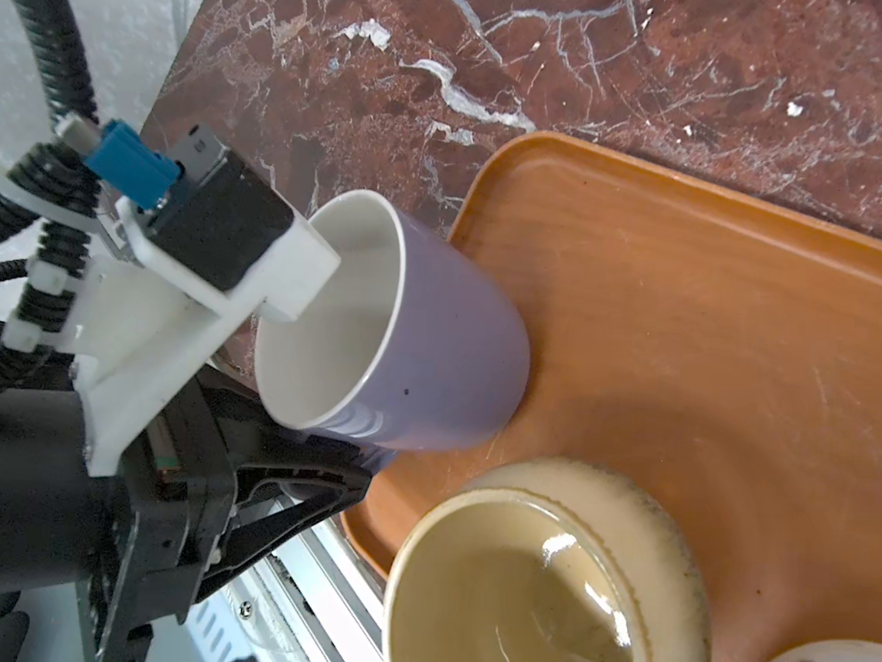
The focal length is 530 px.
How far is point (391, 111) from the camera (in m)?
0.327
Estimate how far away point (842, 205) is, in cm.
20.5
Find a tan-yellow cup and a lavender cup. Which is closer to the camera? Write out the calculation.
Tan-yellow cup: at (546, 639), depth ~ 20.5 cm
Lavender cup: at (396, 368), depth ~ 18.1 cm
Depths: 18.1 < 20.5
Closer to the camera: lavender cup
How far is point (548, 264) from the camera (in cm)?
25.8
